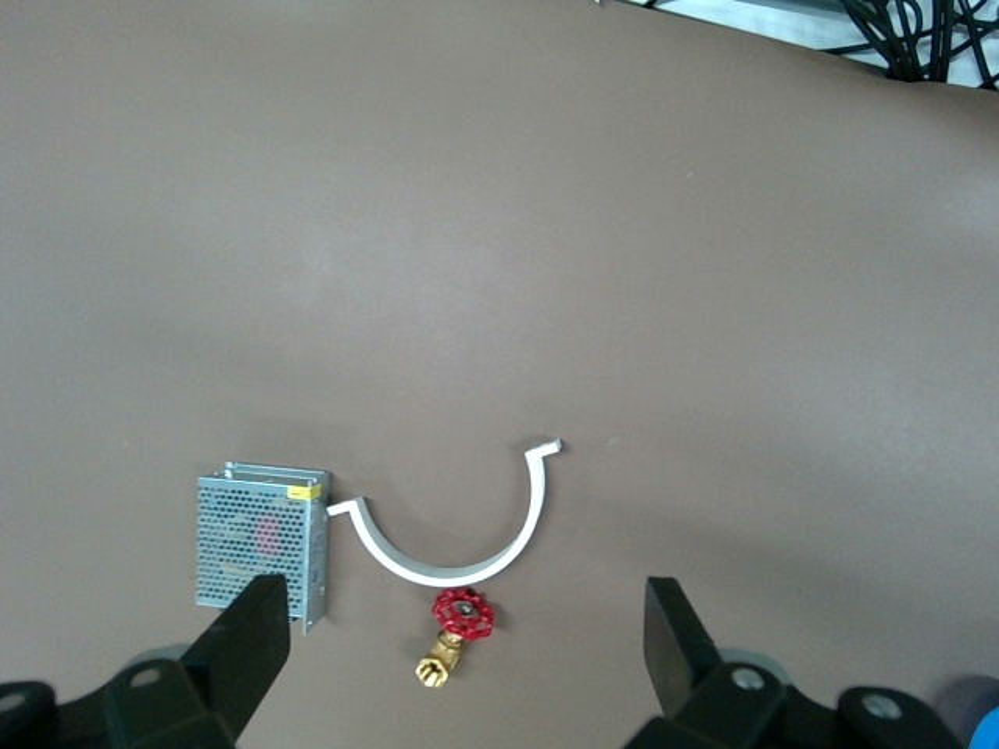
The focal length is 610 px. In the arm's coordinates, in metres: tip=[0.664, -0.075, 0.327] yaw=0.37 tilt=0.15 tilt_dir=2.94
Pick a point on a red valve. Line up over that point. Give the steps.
Red valve: at (464, 614)
Where the gripper would land: (544, 458)
Offset right in the picture ~ -0.064 m
Offset up in the picture ~ -0.122 m
Picture right, in the arm's axes = (cos(yaw), sin(yaw)) = (cos(0.37), sin(0.37)) = (0.932, 0.362)
Picture up, in the arm's axes = (-sin(yaw), cos(yaw)) = (-0.362, 0.932)
Move = offset right * picture right + offset up * picture up = -0.064 * (0.932, 0.362) + (-0.122) * (-0.362, 0.932) = (-0.015, -0.137) m
Goal = tip + move = (0.664, -0.075) + (-0.015, -0.137) = (0.649, -0.212) m
Length of the move = sqrt((-0.015)**2 + (-0.137)**2) = 0.138 m
Lined up before moving (within 0.02 m)? 0.138 >= 0.02, so no
